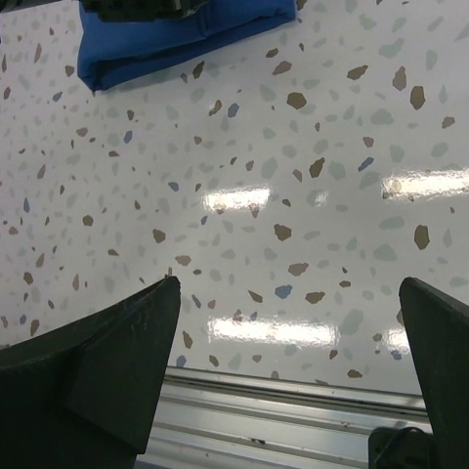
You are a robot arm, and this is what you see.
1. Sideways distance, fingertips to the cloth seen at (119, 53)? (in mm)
Left 177 mm.
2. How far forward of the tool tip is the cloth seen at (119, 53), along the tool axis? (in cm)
31.5 cm.
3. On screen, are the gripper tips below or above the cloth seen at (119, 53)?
Below.
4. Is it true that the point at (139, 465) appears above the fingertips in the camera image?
No.
